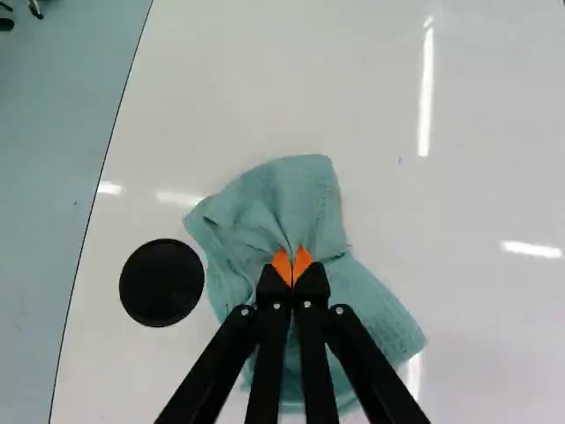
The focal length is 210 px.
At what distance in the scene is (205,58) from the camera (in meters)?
0.265

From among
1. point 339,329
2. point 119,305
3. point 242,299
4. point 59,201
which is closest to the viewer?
point 339,329

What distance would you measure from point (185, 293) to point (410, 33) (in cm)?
41.7

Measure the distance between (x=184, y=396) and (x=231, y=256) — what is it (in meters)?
0.129

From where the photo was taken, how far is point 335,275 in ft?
0.660

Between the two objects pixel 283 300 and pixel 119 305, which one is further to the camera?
pixel 119 305

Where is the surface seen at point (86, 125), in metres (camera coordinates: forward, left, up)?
(0.999, 0.997, 0.461)

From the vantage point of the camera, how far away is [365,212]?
0.230 meters

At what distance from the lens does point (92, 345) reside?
209mm

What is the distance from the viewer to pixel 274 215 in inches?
7.97

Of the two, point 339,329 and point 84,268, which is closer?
point 339,329

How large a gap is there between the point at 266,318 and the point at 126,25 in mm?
1700

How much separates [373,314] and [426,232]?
0.106m

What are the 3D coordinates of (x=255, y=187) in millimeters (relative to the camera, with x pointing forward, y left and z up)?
(210, 35, 33)

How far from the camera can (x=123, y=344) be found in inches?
8.24

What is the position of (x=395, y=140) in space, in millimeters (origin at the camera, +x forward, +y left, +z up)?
(243, -121, 92)

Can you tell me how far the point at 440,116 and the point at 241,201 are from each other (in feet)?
0.832

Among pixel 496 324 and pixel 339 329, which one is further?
pixel 496 324

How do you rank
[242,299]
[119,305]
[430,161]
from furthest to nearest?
[430,161] → [119,305] → [242,299]

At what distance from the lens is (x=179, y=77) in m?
0.261

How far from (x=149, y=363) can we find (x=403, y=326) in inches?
9.80

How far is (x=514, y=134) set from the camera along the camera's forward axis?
0.243 metres

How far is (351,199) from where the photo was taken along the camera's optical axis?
233 millimetres
